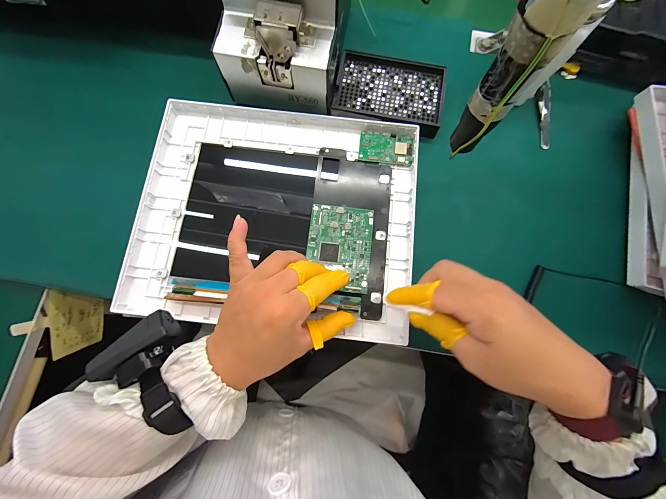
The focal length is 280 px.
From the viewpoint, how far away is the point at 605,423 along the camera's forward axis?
0.187 m

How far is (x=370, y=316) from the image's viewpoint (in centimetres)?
30.1

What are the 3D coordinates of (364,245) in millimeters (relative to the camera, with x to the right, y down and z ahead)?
(34, -5, 311)

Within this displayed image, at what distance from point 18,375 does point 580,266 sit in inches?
25.90

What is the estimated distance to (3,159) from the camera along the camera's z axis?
1.971 ft

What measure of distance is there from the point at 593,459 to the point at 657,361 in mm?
292

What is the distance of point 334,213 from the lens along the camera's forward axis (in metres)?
0.318

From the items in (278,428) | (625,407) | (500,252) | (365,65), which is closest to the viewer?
(625,407)

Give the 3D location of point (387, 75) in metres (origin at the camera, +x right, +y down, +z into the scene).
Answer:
(0.072, -0.228, 0.372)

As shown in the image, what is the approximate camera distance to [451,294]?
0.220 meters

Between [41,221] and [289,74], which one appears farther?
[41,221]

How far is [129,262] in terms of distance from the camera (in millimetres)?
304

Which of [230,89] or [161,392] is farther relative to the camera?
[230,89]

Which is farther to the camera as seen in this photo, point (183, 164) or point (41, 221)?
point (41, 221)

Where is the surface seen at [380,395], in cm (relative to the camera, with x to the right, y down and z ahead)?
(7.4, 22.7, 44.0)

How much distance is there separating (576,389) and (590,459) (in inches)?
2.08

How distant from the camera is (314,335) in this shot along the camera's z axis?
0.260 metres

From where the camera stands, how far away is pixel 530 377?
0.630 ft

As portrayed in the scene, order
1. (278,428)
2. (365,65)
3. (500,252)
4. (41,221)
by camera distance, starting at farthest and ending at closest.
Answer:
(41,221)
(365,65)
(500,252)
(278,428)

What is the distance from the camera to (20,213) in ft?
2.252

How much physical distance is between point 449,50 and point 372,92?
0.174 m

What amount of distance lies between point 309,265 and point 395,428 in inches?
13.38

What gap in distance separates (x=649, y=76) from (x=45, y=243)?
4.110 feet
